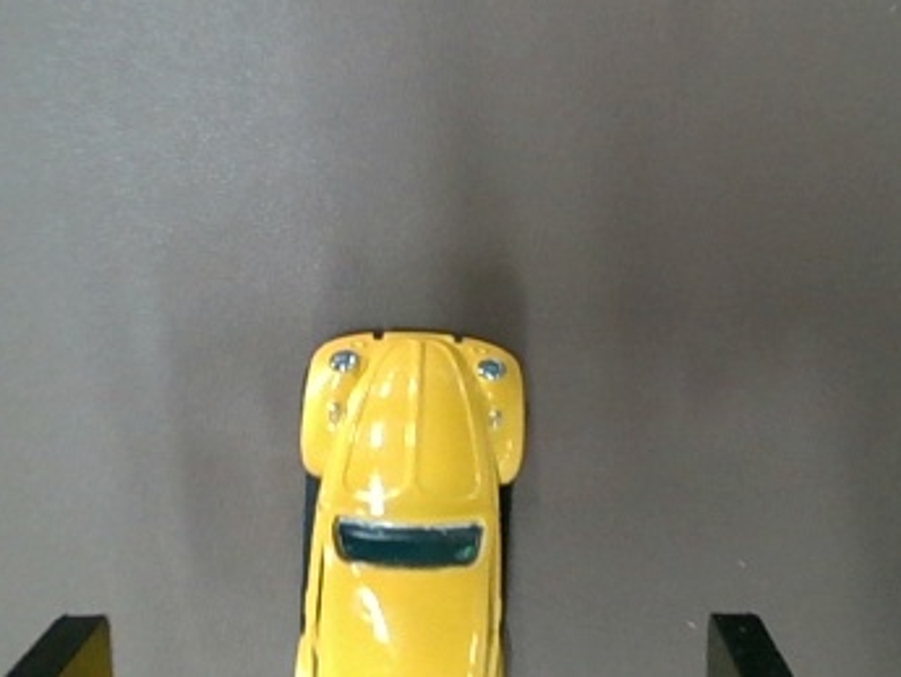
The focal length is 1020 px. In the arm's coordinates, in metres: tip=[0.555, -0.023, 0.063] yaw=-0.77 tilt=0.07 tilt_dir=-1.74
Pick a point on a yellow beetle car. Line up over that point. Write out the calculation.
Yellow beetle car: pixel (411, 432)
Spot straight below the gripper: (415, 543)
Error right in the picture: about 0.000 m
Error up in the picture: about 0.021 m
Picture right, in the arm's axes = (cos(yaw), sin(yaw)) = (cos(-0.77), sin(-0.77)) = (0.718, -0.696)
Picture up, in the arm's axes = (-sin(yaw), cos(yaw)) = (0.696, 0.718)
Move = error right * picture right + error up * picture up = 0.000 * (0.718, -0.696) + 0.021 * (0.696, 0.718) = (0.015, 0.015) m
Target = tip + move = (0.555, -0.023) + (0.015, 0.015) = (0.570, -0.008) m
Distance to move = sqrt(0.015^2 + 0.015^2) = 0.021 m
Already lined up (within 0.02 m)? 0.021 >= 0.02, so no
